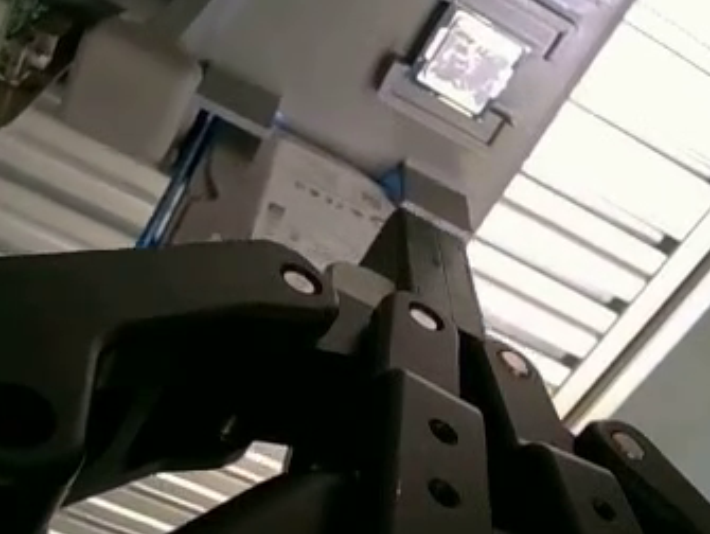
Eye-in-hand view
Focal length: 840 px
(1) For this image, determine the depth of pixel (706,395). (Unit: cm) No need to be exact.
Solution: 145 cm.
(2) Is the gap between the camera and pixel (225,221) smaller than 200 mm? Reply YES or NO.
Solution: NO.
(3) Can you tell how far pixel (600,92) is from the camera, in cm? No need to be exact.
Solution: 36 cm.
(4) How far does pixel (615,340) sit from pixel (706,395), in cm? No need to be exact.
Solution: 115 cm.
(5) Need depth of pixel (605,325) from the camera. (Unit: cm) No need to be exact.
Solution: 42 cm.
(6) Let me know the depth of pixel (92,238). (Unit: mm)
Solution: 406 mm.
